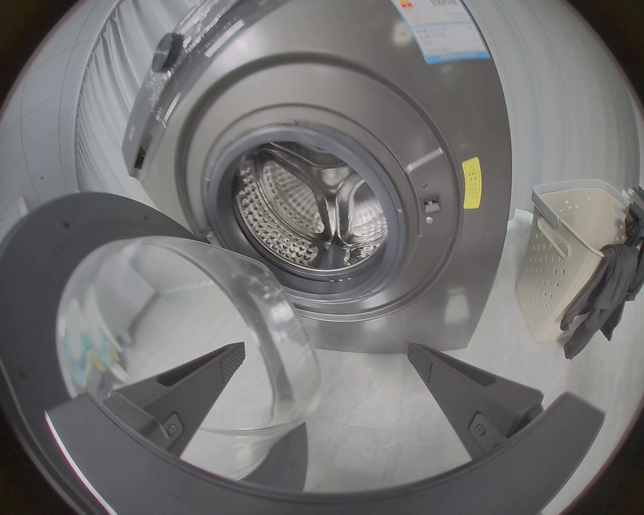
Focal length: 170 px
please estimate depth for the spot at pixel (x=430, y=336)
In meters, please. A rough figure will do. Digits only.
0.34
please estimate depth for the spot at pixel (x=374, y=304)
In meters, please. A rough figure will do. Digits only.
0.31
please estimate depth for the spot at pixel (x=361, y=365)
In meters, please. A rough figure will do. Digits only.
0.49
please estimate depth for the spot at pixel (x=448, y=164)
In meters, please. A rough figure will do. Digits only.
0.13
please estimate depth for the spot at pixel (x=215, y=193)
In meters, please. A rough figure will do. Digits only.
0.24
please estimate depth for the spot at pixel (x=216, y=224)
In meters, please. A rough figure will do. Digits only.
0.28
